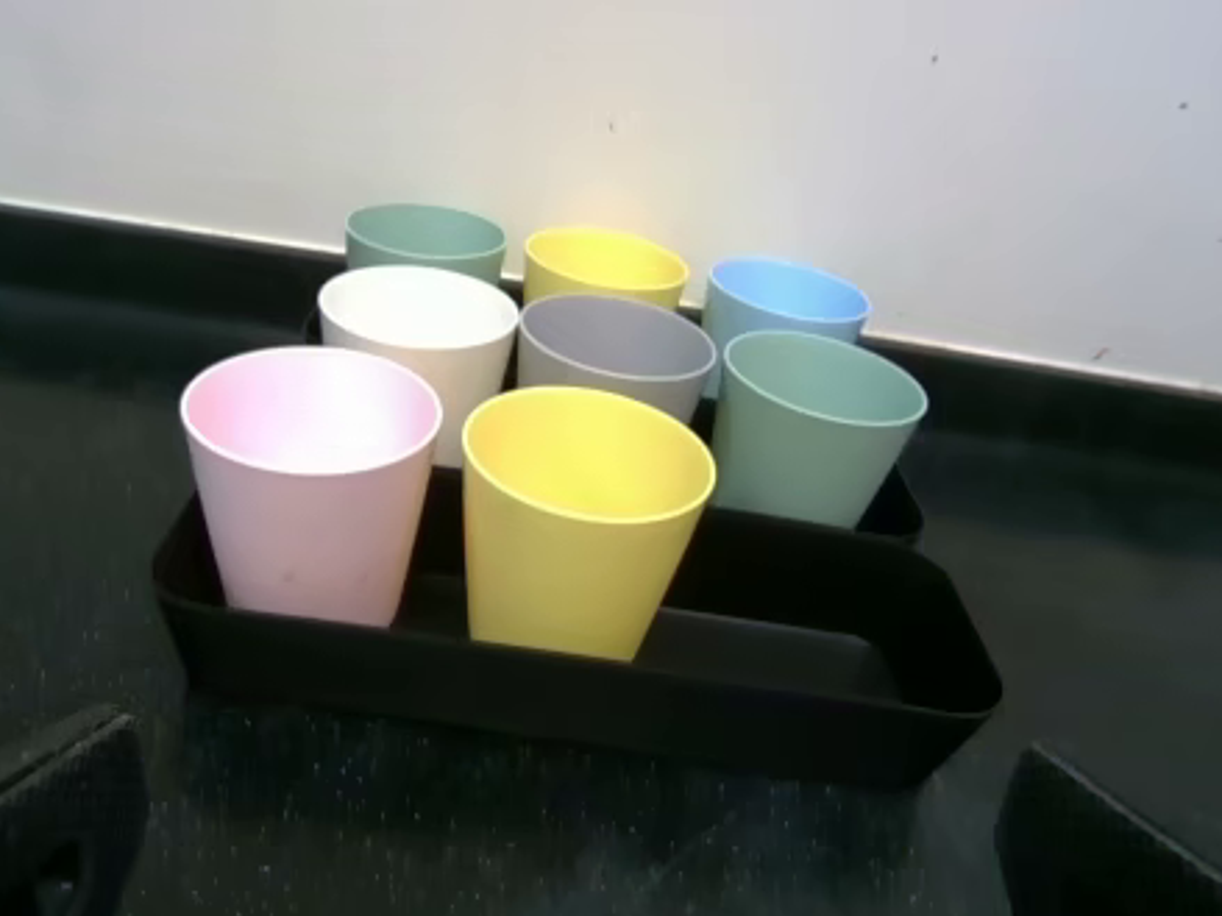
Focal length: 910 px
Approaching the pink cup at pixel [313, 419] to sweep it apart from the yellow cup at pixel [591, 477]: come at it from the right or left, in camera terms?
right
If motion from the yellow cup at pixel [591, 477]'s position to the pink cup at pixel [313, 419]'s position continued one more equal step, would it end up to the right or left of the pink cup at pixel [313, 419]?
left
